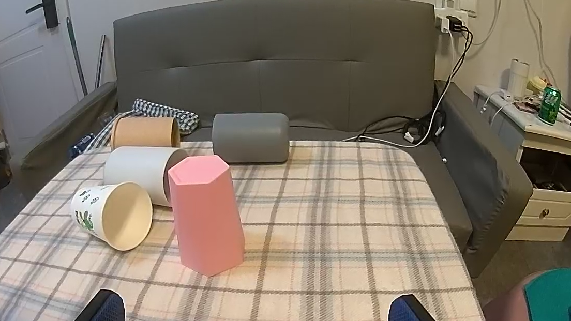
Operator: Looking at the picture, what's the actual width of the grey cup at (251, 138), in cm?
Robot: 7.0 cm.
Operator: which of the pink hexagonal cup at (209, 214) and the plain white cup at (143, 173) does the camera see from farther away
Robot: The plain white cup.
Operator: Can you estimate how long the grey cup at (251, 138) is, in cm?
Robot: 10.4 cm.
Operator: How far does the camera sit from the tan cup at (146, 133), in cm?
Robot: 41.5 cm.
